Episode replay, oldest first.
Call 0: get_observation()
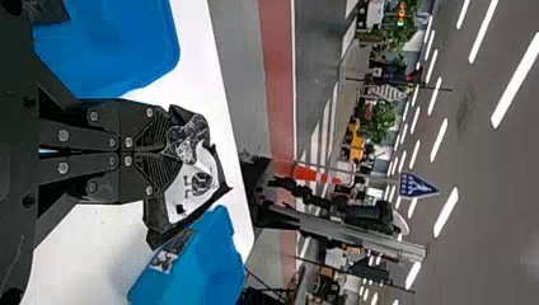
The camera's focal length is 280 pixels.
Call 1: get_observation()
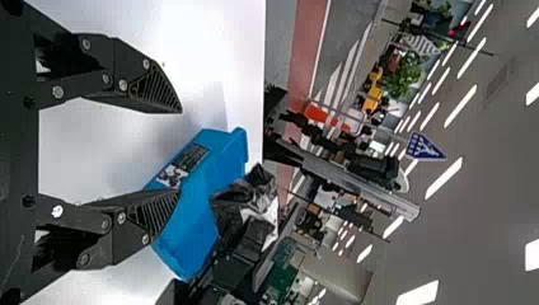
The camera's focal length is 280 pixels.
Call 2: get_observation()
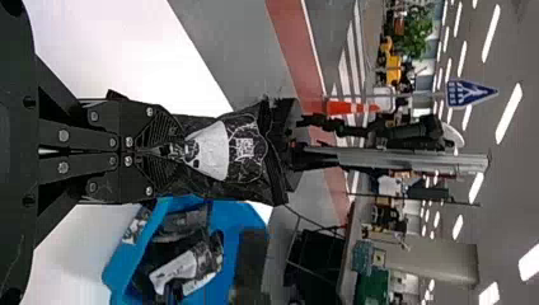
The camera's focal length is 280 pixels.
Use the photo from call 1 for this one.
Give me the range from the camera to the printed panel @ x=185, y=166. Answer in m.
about 0.43 meters

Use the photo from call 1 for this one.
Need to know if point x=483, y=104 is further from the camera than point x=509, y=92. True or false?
true

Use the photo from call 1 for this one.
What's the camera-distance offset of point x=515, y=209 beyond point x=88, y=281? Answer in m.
about 2.55 meters

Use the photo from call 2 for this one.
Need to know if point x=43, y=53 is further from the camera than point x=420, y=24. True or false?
false

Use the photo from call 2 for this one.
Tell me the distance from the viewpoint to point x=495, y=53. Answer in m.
about 5.41 meters

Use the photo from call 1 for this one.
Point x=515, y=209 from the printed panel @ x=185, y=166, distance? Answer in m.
about 3.81 meters

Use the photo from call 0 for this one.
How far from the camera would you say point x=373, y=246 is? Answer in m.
about 1.92 meters

